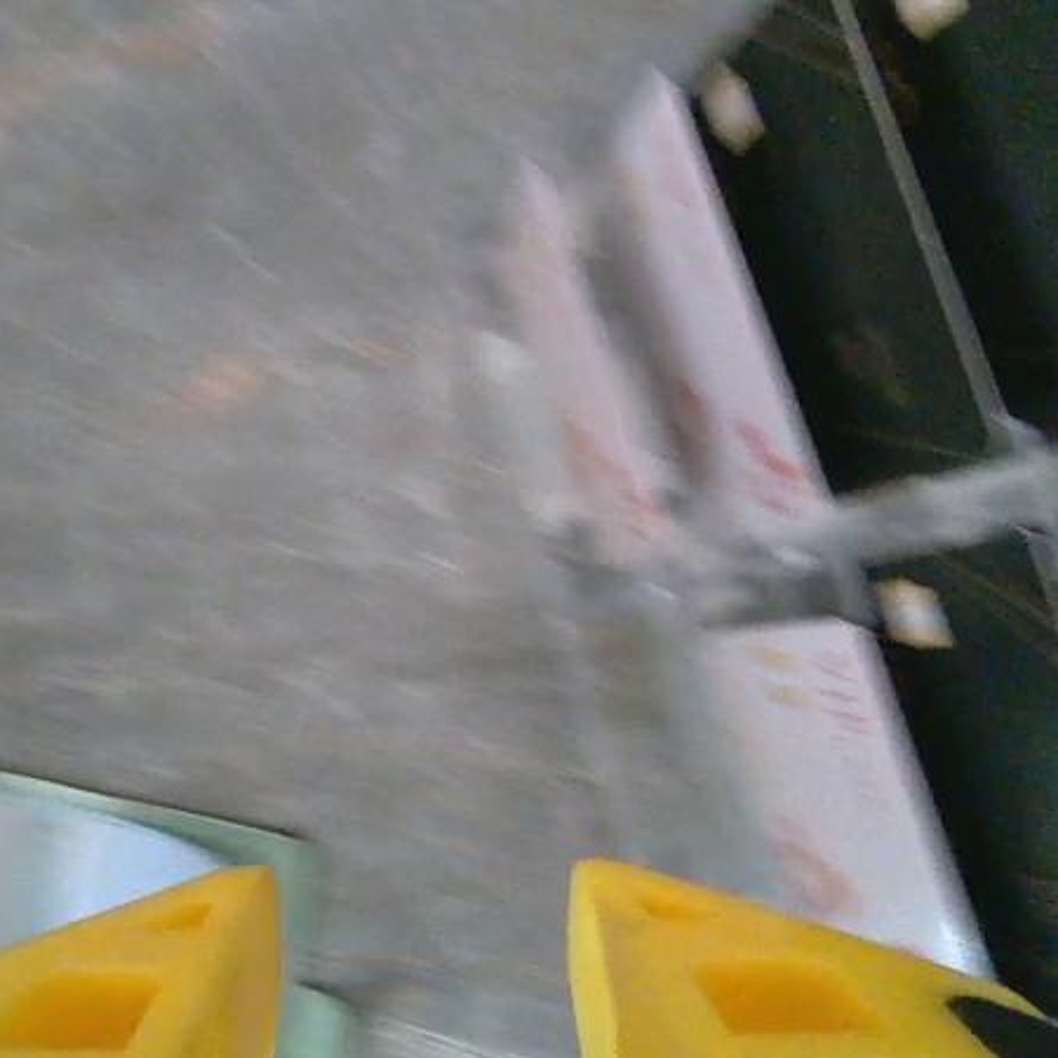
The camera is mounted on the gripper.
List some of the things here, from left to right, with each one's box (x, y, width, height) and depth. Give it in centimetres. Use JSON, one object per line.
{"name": "white cardboard box", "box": [501, 165, 174, 402], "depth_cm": 22.6}
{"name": "white cardboard box", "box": [607, 75, 223, 463], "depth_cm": 17.9}
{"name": "white cardboard box", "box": [708, 621, 282, 355], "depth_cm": 18.0}
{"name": "black panel", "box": [710, 0, 277, 491], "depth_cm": 15.3}

